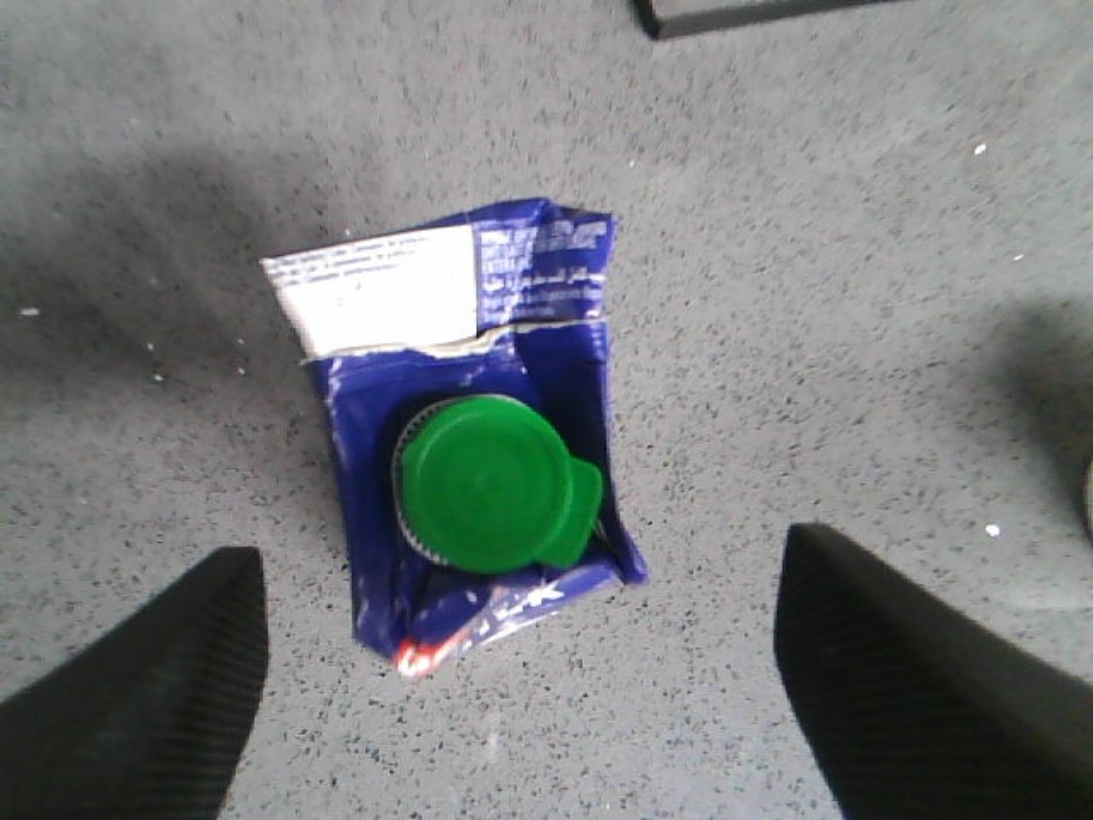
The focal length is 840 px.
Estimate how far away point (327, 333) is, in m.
0.155
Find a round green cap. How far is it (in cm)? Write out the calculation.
Position in the image: (492, 482)
Endpoints: (393, 485), (603, 485)
Size in the image = 603 - 393 = 210 px
Physical size ≈ 4.0 cm
Depth = focal length * physical size / size in the image = 840 * 4.0 / 210 = 16.0 cm
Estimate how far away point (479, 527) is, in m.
0.155
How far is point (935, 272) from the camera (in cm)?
39.2
